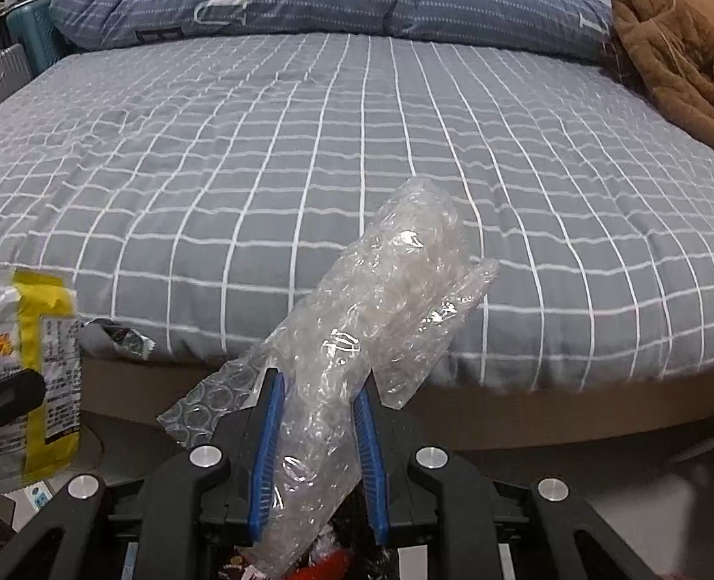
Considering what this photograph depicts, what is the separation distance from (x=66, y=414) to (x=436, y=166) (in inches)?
14.70

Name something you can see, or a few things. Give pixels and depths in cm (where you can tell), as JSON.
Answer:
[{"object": "brown garment", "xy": [697, 61]}, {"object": "bed", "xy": [313, 152], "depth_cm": 39.7}]

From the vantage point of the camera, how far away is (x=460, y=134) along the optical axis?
0.442 metres

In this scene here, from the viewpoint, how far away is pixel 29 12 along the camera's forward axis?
0.669m

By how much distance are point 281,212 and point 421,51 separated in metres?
0.666

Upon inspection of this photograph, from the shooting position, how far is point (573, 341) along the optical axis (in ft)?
0.927

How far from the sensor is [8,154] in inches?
16.49

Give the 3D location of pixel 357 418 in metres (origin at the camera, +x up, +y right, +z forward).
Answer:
(-0.033, 0.000, 0.101)

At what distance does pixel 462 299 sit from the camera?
0.129 metres

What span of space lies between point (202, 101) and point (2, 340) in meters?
0.486

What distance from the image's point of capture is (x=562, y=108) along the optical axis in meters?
0.548

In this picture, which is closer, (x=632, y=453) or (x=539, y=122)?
(x=539, y=122)

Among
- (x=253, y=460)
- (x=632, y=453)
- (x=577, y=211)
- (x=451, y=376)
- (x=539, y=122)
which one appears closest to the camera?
(x=253, y=460)

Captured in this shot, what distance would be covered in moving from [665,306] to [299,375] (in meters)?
0.344

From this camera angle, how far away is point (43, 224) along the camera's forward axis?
0.990 feet

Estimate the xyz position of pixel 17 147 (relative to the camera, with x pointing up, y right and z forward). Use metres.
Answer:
(0.226, -0.528, 0.434)

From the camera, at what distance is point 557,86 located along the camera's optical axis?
0.659 metres

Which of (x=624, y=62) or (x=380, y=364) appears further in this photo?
(x=624, y=62)
